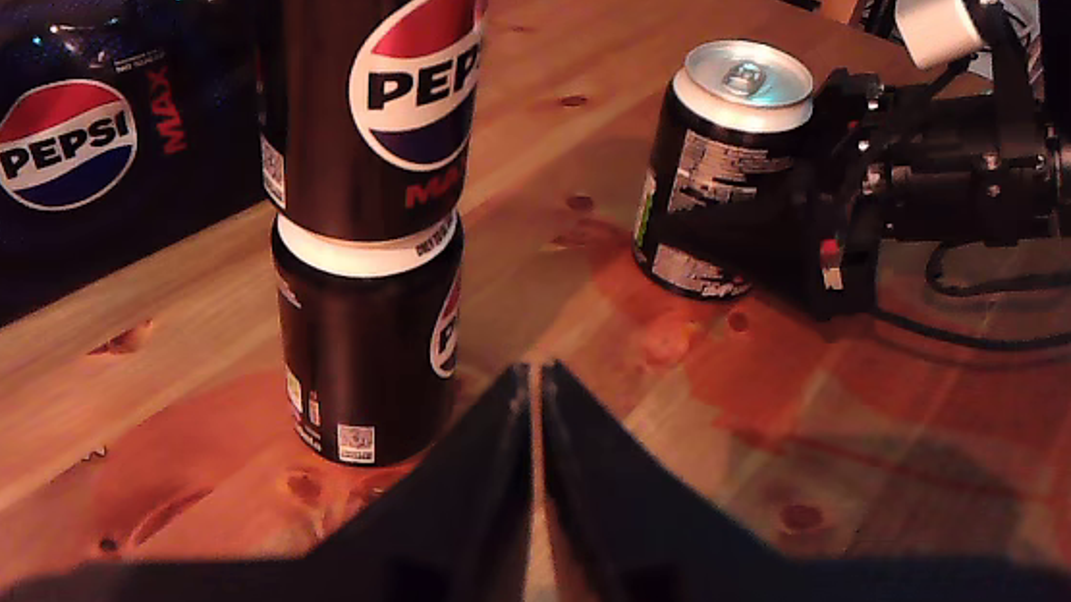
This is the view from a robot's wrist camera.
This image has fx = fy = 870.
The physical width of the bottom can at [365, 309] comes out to 6.0 centimetres.
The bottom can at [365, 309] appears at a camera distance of 28.1 centimetres.
